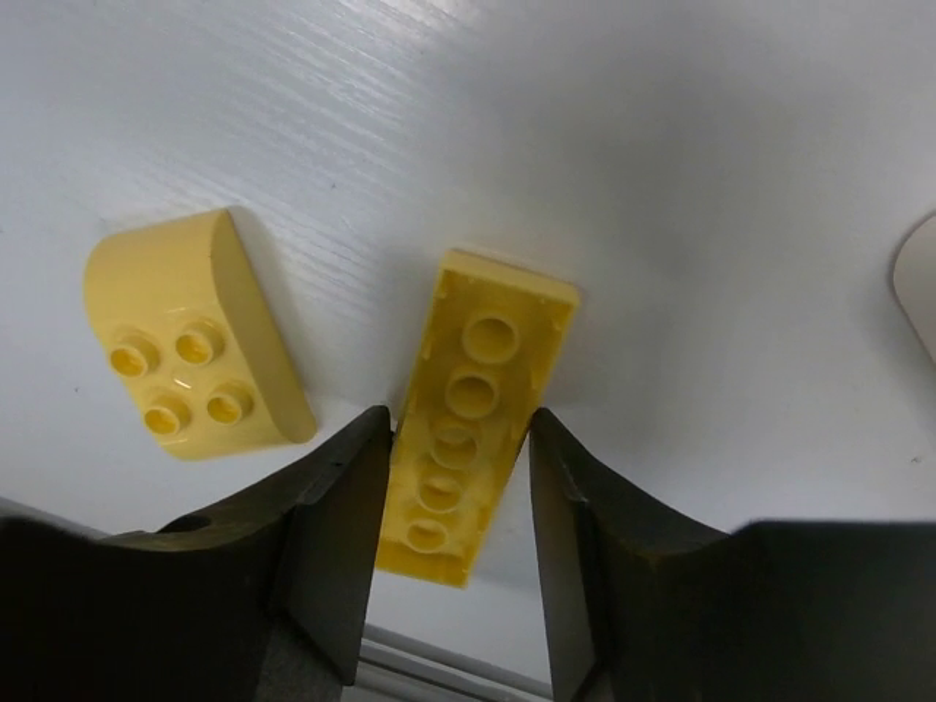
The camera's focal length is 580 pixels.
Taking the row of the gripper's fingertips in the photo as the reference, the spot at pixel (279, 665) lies below it.
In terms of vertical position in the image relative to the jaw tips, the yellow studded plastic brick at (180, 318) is further up.
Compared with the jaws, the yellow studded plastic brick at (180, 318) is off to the left.
